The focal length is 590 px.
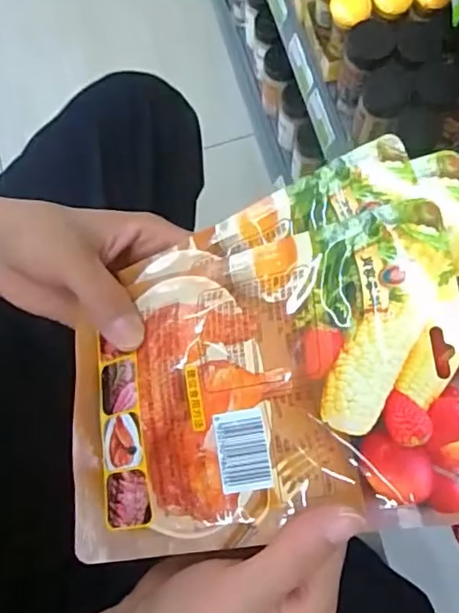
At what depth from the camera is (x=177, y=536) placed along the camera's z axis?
0.804 ft

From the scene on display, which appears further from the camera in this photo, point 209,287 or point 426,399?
point 209,287

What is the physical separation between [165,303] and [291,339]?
6.5 centimetres

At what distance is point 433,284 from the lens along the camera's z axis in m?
0.218

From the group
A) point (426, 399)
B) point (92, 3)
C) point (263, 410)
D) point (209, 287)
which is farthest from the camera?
point (92, 3)

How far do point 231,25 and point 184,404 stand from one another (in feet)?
3.143

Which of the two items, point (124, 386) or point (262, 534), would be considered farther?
point (124, 386)

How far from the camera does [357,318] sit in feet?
0.745

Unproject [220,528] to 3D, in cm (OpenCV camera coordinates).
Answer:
(-0.4, 9.1, 23.7)

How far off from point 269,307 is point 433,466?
9.0cm

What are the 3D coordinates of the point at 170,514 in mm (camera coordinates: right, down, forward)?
(-25, 88, 247)

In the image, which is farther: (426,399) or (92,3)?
(92,3)

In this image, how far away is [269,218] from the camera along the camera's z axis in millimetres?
266

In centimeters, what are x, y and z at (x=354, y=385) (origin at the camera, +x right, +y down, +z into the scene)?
(4.8, 3.1, 22.3)

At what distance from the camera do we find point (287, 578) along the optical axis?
217 mm

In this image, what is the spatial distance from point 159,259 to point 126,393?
0.068 m

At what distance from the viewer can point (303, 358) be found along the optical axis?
234 mm

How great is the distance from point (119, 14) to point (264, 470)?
155.4 cm

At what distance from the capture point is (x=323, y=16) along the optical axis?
76.1 centimetres

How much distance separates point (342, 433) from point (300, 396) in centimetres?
2.2

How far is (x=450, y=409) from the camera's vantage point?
8.21 inches

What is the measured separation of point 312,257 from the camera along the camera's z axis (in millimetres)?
245

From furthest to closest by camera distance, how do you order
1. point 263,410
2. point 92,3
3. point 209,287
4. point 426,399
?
point 92,3, point 209,287, point 263,410, point 426,399
